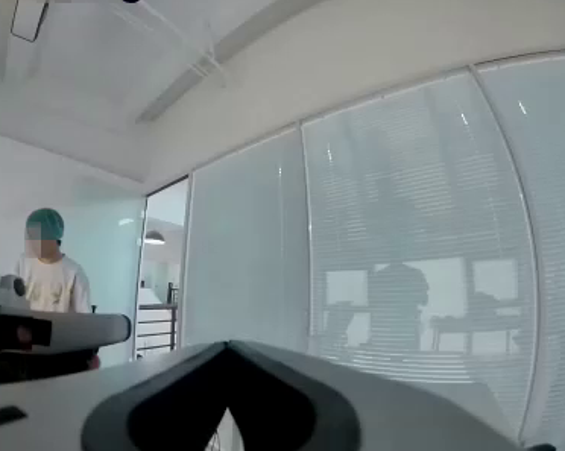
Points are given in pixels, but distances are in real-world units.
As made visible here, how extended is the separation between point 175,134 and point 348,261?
228.9 cm

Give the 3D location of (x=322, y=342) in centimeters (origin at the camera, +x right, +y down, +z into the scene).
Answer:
(23.0, 62.4, 116.1)

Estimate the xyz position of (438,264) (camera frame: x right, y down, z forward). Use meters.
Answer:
(0.729, 0.176, 0.989)

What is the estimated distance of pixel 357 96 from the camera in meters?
1.356

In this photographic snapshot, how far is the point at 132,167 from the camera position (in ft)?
7.907

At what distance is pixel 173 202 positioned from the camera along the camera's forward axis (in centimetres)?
227.2

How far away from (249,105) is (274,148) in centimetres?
54.6

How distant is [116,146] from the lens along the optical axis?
88.79 inches

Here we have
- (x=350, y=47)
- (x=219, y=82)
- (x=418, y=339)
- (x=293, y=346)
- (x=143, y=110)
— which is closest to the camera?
(x=418, y=339)

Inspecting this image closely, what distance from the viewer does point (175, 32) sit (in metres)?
1.556

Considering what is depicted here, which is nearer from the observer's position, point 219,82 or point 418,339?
point 418,339

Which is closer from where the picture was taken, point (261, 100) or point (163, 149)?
point (261, 100)

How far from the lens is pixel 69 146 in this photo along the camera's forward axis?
1772mm

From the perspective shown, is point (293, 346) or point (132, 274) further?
point (132, 274)

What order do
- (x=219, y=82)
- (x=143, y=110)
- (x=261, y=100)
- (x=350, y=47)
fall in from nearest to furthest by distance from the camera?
(x=350, y=47) → (x=261, y=100) → (x=219, y=82) → (x=143, y=110)

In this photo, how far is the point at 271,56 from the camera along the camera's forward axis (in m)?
1.831

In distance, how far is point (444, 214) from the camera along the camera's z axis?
1019 mm

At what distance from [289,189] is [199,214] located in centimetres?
84.4

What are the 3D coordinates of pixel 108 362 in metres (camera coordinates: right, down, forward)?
(-1.719, 1.410, 1.697)

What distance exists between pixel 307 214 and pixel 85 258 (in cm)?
213.6

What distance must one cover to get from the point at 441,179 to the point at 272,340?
126.7 centimetres

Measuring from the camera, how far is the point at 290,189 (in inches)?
58.10

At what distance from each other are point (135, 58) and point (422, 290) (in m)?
3.080
